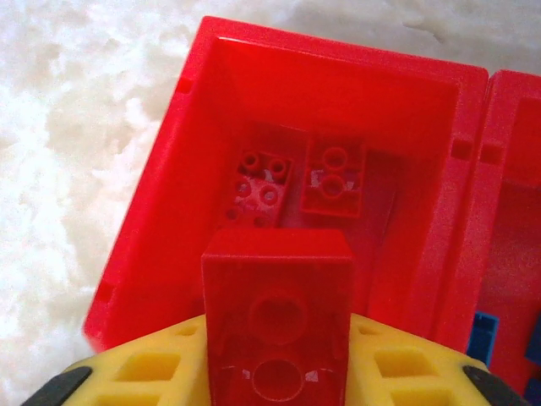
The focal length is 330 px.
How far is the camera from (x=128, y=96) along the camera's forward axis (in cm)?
23.6

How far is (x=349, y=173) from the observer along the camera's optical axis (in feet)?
0.592

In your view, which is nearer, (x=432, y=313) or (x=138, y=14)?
(x=432, y=313)

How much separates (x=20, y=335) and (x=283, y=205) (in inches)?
7.45

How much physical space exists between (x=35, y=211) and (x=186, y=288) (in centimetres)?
13.4

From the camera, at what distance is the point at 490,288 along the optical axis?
0.177 m

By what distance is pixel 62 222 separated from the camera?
22.3 cm

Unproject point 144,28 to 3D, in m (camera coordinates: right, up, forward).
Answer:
(-0.094, 0.133, 0.246)

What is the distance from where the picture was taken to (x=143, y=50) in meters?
0.242

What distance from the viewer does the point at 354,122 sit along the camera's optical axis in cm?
16.4

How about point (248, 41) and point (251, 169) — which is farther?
point (251, 169)

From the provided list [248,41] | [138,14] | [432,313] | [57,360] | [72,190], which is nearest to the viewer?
[432,313]

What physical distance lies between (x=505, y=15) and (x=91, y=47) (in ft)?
0.942

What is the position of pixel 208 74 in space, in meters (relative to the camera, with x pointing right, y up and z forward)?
(-0.027, 0.058, 0.144)

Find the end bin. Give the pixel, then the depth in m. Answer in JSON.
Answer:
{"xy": [170, 212], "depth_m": 0.145}

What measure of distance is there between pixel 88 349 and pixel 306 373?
0.184 metres

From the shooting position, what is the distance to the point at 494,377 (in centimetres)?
6.0

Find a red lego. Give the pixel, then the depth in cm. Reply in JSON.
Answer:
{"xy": [278, 321], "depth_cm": 7.2}

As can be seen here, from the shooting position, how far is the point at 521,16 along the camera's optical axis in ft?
0.682
